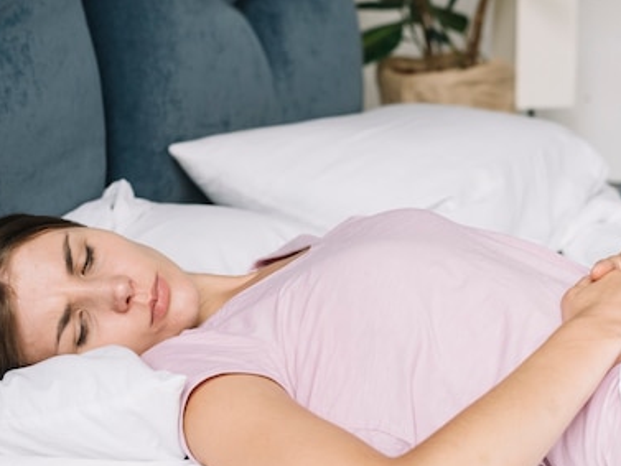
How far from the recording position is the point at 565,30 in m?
2.94

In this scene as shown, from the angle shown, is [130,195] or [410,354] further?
[130,195]

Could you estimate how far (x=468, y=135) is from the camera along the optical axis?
1961 mm

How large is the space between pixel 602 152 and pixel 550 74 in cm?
47

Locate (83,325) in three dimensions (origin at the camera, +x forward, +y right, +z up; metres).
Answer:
(1.33, -0.25, -0.10)

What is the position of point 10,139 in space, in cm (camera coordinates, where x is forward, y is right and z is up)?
(160, -39, 12)

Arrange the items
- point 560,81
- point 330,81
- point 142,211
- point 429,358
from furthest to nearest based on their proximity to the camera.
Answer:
1. point 560,81
2. point 330,81
3. point 142,211
4. point 429,358

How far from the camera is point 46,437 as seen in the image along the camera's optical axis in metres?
1.22

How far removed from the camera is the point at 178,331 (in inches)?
55.7

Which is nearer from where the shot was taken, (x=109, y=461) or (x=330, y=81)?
(x=109, y=461)

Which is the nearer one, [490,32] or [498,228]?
[498,228]

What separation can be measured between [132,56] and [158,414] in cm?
86

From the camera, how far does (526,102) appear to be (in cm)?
295

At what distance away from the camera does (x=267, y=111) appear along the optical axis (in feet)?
6.88

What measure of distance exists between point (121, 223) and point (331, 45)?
0.70m

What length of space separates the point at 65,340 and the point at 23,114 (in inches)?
16.7

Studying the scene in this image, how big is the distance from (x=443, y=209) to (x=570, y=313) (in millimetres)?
623

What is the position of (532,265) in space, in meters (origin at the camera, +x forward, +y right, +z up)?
(1.38, 0.25, -0.04)

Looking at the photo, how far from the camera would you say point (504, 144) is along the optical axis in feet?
6.41

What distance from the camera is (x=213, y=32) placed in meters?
1.98

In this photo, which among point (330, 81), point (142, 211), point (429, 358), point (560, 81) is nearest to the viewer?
point (429, 358)

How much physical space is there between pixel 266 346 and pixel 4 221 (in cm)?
38

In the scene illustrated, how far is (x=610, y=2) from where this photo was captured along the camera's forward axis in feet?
10.6
